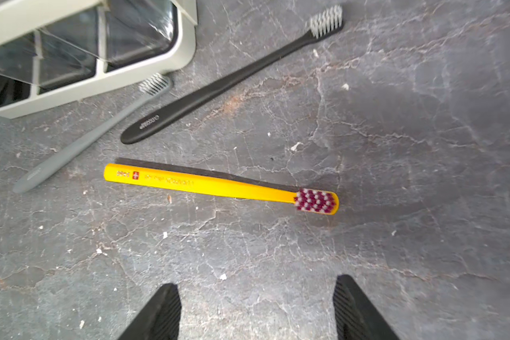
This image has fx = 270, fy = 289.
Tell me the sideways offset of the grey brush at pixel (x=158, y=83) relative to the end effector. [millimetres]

Probably 73 mm left.

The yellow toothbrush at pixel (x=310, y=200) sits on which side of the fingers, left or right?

Confirmed: right.

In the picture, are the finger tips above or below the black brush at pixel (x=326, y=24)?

In the picture, the finger tips are below the black brush at pixel (x=326, y=24).

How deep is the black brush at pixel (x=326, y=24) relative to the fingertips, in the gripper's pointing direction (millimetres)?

Estimated 120 mm.

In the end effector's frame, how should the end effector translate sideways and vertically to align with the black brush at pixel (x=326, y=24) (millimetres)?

Go 45 mm right and 80 mm up.

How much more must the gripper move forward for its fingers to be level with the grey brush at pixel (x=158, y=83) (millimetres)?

142 mm.

